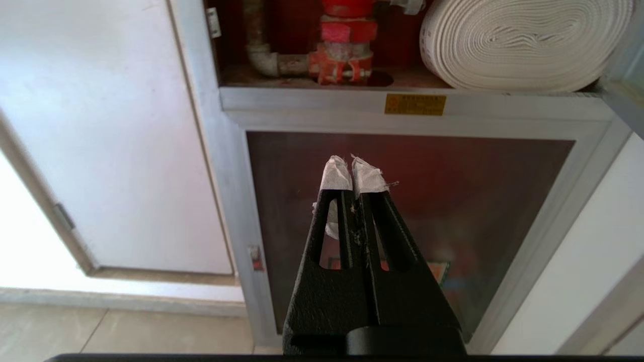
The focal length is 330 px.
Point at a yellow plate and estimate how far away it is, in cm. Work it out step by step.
Location: (415, 104)
Edge pixels: (385, 103), (445, 105)
Size in the image = sqrt((445 - 385)^2 + (105 - 103)^2) = 60 px
Actual size: about 9.4 cm
Depth = focal length * actual size / size in the image = 330 * 9.4 / 60 = 51.7 cm
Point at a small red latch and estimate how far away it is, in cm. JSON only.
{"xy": [255, 257], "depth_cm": 76.3}
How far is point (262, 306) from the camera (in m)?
0.880
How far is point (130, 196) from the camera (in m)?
0.978
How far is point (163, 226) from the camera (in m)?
1.046
